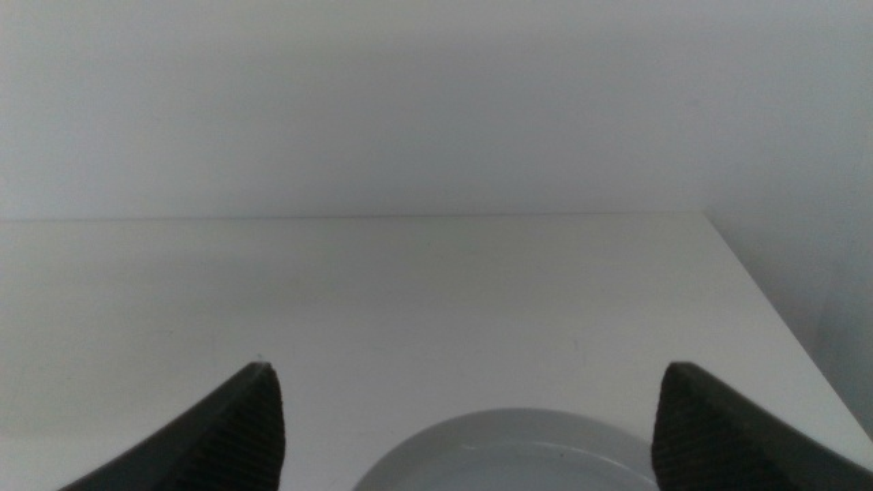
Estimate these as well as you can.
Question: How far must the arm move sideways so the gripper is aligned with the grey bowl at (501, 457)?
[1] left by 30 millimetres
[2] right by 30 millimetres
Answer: 2

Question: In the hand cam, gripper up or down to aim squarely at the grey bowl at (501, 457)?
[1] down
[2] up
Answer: 1

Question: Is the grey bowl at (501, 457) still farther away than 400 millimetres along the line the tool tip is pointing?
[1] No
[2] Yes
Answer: 1

